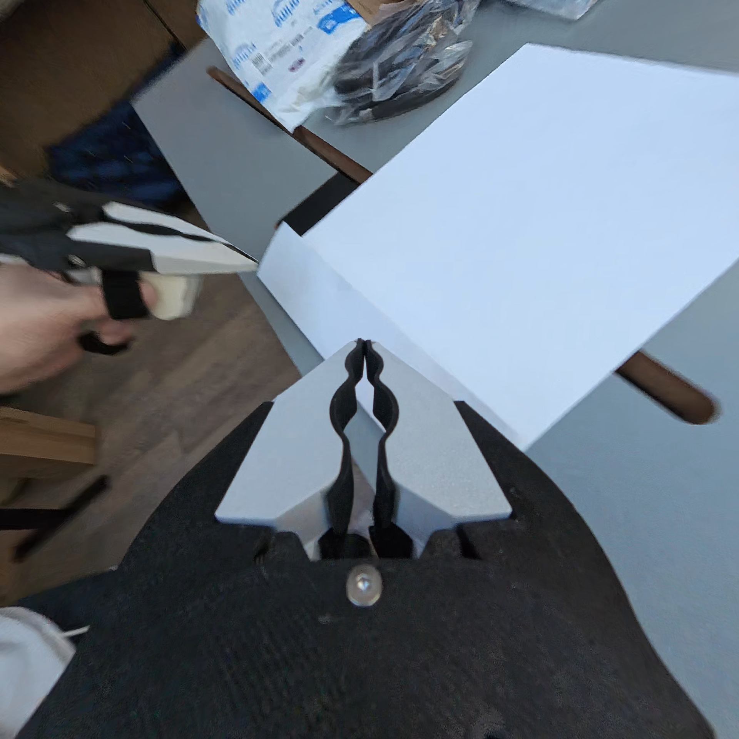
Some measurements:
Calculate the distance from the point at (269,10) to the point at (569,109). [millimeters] 488 mm
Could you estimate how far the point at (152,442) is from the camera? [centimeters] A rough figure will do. 148 cm
